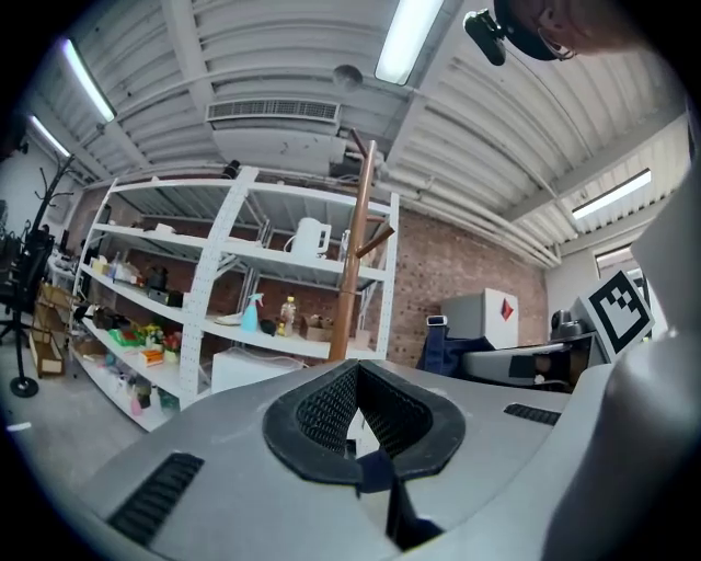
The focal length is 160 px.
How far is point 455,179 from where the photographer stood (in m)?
1.59

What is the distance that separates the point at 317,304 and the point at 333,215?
73.4cm

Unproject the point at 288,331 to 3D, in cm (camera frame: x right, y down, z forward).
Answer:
(-32.3, 26.0, 77.3)

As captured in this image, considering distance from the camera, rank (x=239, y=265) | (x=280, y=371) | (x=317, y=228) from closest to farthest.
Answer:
(x=280, y=371) < (x=317, y=228) < (x=239, y=265)

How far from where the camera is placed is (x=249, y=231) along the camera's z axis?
1.37 metres

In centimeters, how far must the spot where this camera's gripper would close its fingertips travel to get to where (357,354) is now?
68.3

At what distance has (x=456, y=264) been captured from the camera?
5.772 feet

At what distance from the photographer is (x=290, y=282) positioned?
4.504ft

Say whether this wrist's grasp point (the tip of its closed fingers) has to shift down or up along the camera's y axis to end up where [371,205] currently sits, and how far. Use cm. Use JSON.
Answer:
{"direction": "up", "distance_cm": 49.1}

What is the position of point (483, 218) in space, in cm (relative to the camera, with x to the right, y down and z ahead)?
(164.4, -77.0, 171.1)

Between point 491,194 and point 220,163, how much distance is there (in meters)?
3.33

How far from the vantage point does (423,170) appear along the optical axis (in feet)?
5.24

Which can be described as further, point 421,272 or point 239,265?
point 421,272

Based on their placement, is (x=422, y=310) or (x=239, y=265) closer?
(x=239, y=265)

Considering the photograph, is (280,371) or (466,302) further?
(466,302)

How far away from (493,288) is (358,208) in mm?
2358

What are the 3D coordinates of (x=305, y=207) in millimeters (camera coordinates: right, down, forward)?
(-321, -476, 1024)

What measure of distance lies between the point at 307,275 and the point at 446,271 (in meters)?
1.48

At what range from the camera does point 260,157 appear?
4.313ft

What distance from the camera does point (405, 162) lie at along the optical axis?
61.20 inches

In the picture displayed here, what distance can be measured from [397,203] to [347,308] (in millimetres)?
900

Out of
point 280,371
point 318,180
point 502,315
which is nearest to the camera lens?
point 280,371

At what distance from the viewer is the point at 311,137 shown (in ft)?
3.68

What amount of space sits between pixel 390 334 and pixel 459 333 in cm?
59.4

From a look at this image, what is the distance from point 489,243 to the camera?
199.1 centimetres

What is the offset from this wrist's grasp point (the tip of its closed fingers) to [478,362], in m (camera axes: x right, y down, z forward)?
(0.113, 0.028, 0.019)

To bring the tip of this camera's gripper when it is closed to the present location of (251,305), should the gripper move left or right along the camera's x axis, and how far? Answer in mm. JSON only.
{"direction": "left", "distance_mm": 523}
